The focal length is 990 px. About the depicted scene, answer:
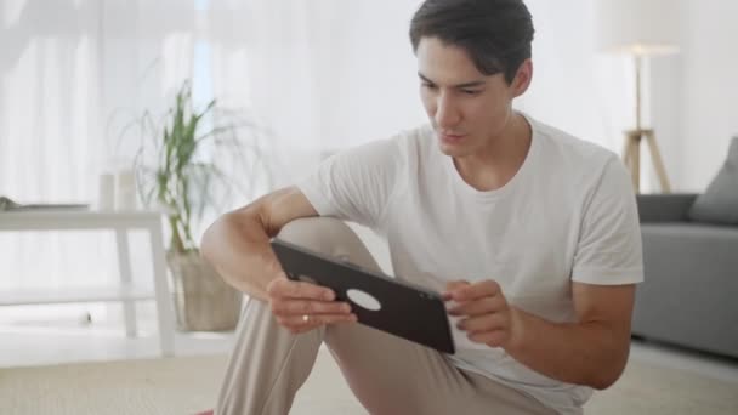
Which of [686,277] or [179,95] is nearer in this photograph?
[686,277]

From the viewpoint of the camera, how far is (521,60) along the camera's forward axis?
59.5 inches

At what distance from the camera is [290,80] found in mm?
4242

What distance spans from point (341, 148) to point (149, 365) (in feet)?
5.37

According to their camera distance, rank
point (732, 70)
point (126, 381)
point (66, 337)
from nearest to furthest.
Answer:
1. point (126, 381)
2. point (66, 337)
3. point (732, 70)

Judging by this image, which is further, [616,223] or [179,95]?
[179,95]

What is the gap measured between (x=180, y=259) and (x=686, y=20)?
2672 mm

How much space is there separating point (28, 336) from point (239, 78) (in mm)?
1337

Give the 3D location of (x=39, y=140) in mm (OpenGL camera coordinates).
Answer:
(-1256, 257, -3789)

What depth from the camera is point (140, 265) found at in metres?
3.98

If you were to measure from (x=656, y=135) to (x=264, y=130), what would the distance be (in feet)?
6.72

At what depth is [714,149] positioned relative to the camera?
4.68 metres

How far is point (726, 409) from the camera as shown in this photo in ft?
8.07

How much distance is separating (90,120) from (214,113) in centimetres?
49

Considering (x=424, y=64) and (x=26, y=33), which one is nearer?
(x=424, y=64)

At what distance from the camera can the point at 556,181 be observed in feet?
5.05

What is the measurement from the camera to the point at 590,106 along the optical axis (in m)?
4.91

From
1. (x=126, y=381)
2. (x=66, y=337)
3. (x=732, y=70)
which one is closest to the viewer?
(x=126, y=381)

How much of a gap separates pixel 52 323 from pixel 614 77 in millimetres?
2914

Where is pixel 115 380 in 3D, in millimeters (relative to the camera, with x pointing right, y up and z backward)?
(-725, -495, -2848)

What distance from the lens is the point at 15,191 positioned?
378 centimetres

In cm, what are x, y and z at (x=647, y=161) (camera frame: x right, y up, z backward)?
(141, 23, -504)

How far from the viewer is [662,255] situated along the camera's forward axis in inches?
128
